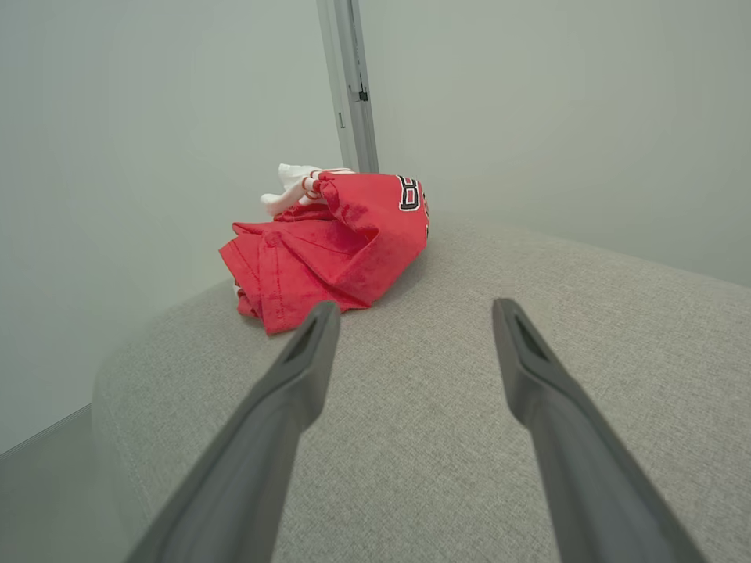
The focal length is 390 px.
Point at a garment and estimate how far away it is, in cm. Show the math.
Position in the image: (330, 252)
Edge pixels: (231, 271), (428, 215)
Apparent size = √((428 - 231)² + (271 - 215)²) = 205 px
Physical size ≈ 20.4 cm
Distance from the camera = focal length × physical size / apparent size = 390 × 20.4 / 205 = 38.8 cm
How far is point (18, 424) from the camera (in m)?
0.619
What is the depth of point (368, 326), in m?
0.349
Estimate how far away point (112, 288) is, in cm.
66.9
